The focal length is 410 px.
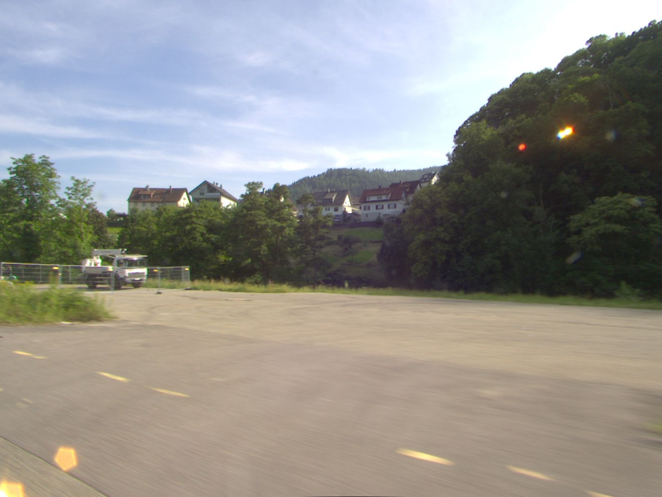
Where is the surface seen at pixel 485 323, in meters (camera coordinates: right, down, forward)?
(5.77, 2.70, 14.85)

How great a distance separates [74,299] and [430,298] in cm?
1945

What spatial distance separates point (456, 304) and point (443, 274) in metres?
46.8

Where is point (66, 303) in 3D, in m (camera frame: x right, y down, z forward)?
(-7.99, 1.61, 12.73)

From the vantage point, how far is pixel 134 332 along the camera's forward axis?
33.4ft

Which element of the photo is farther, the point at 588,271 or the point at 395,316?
the point at 588,271

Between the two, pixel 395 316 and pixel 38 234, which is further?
pixel 38 234

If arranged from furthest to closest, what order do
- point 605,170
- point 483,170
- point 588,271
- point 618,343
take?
1. point 483,170
2. point 605,170
3. point 588,271
4. point 618,343

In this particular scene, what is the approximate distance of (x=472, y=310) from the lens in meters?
20.2

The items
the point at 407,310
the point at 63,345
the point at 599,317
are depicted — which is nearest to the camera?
the point at 63,345

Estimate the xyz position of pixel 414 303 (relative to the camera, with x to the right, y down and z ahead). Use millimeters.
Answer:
(4896, 3060, 23269)

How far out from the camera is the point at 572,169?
6797 cm

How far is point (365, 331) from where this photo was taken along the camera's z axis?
1191cm

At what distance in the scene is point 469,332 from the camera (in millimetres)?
12174

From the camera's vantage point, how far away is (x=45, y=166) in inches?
2091

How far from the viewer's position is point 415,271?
68.6 m

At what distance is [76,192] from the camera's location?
48.6 m

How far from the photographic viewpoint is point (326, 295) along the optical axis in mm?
28623

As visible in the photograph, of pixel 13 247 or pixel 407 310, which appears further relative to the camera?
pixel 13 247

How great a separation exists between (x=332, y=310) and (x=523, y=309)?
960 cm

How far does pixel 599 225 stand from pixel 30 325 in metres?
61.5

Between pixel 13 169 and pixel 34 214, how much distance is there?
6256 millimetres

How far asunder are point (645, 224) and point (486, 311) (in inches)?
2232
